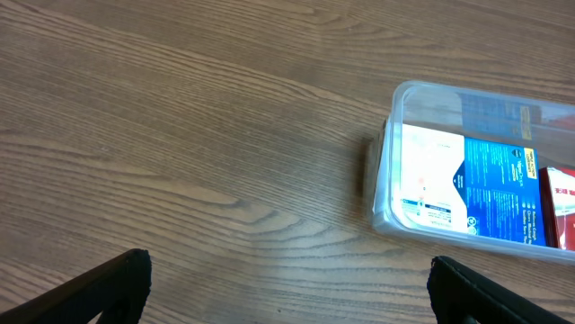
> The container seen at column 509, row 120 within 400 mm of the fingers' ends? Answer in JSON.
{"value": true}
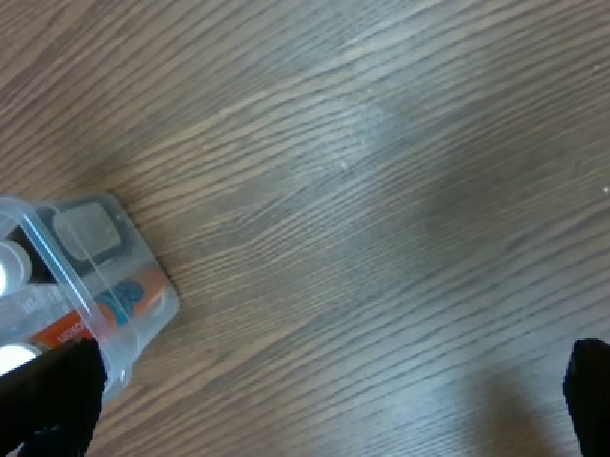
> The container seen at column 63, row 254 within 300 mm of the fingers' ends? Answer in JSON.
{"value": true}
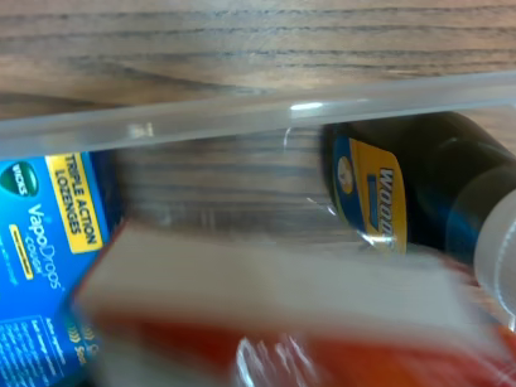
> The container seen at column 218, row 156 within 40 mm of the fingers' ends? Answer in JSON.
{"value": false}
